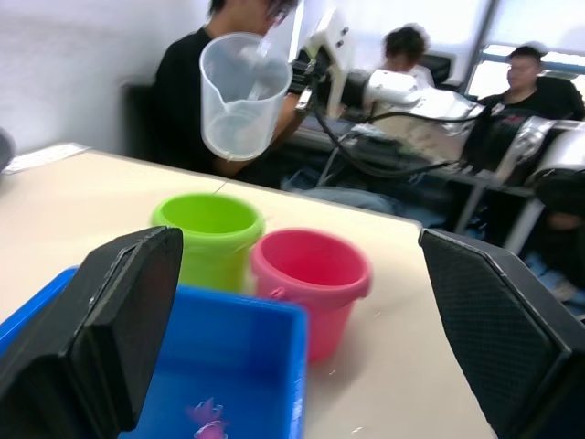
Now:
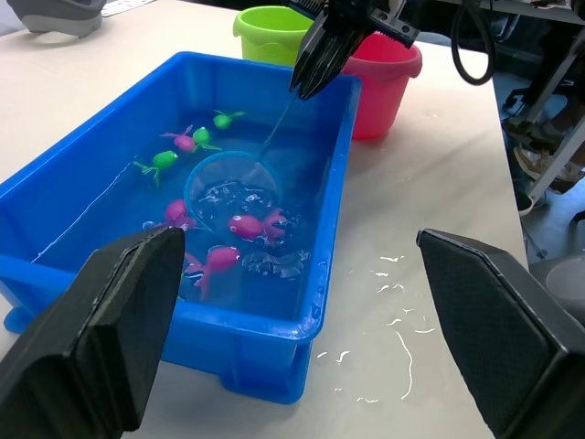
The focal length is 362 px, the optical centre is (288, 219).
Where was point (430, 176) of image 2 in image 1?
[392, 417]
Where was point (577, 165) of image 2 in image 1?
hidden
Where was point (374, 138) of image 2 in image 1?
[321, 359]
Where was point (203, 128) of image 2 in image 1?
hidden
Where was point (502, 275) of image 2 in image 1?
on the gripper
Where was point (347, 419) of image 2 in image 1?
out of view
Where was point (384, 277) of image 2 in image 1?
out of view
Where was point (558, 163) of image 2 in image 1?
hidden
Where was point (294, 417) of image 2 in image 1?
out of view
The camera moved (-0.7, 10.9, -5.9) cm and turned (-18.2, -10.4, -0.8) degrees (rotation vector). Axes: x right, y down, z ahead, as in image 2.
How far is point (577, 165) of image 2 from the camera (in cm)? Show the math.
In image 1: hidden, so can't triangulate
Depth by eye: about 128.1 cm
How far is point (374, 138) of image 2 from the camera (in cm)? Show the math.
In image 1: (321, 359)
Lens distortion: small
Without the rotation = (321, 359) rotated by (18.2, 10.4, 0.8) degrees = (384, 241)
Parallax in y = 241 - 138 = 103 px
Pixels from centre = 241 - 219 = 22 px
Depth = (focal length * move down - pixels from centre * move ahead) / parallax = (362 * 10.9 - 22 * (-5.9)) / 103 = (3945.8 - (-129.8)) / 103 = 4075.6 / 103 = 39.6 cm
